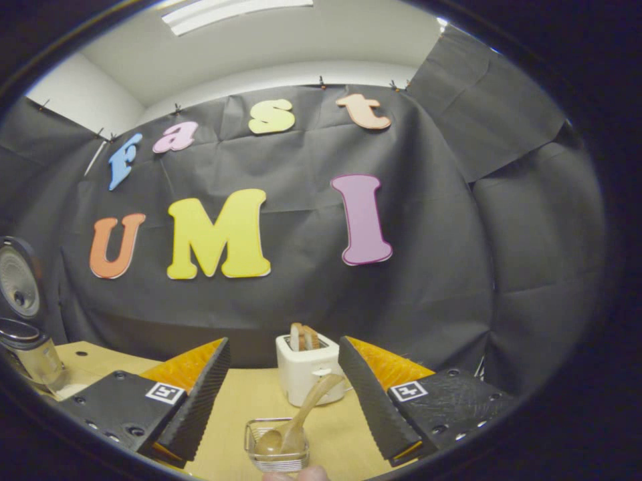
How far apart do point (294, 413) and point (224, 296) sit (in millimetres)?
437

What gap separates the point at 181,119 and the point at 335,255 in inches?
43.59

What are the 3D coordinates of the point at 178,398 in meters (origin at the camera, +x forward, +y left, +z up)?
(0.049, 0.051, -0.069)

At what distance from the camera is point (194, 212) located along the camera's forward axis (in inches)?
26.58

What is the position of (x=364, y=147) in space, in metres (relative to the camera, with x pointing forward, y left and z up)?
(0.752, -0.174, 0.392)

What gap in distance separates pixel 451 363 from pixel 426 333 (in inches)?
7.30

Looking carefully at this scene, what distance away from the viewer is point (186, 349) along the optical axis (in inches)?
21.13

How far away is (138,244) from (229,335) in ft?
1.75

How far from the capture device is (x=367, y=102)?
2.705ft

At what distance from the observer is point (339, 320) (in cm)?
62.8

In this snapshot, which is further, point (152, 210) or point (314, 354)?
point (152, 210)

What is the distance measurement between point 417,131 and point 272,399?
1.13 metres

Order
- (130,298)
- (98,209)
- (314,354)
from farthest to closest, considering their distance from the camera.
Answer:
(98,209), (130,298), (314,354)

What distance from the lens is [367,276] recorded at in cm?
65.1

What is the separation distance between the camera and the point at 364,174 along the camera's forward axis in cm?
72.1

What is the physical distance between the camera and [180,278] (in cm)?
60.6

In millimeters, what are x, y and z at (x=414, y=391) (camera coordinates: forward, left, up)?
(64, -44, -68)

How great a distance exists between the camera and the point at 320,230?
2.182 ft

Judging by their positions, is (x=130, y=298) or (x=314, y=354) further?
(x=130, y=298)

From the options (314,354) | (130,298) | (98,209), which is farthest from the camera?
(98,209)

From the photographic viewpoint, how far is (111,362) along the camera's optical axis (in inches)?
14.96

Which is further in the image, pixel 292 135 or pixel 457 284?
pixel 292 135

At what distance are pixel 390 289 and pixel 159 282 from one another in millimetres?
773
